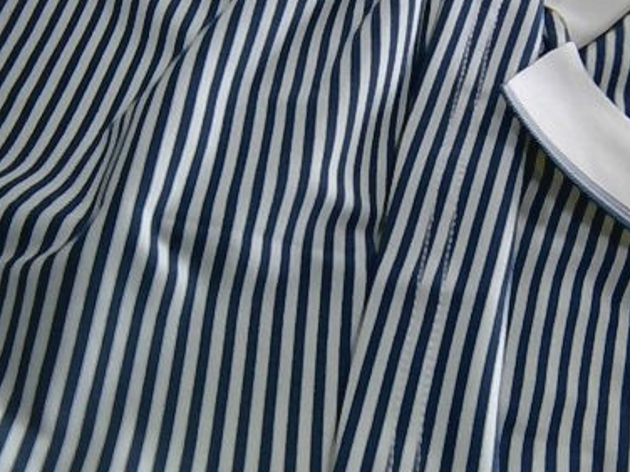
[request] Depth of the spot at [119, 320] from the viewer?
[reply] 20.1 cm
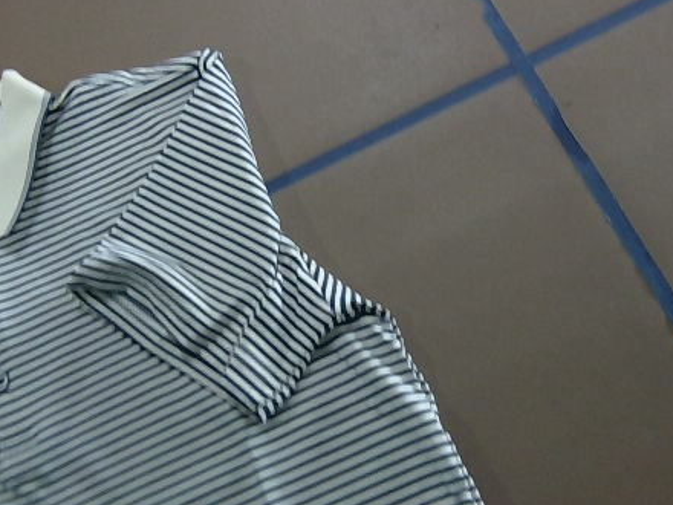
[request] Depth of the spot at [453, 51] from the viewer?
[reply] 46.2 cm
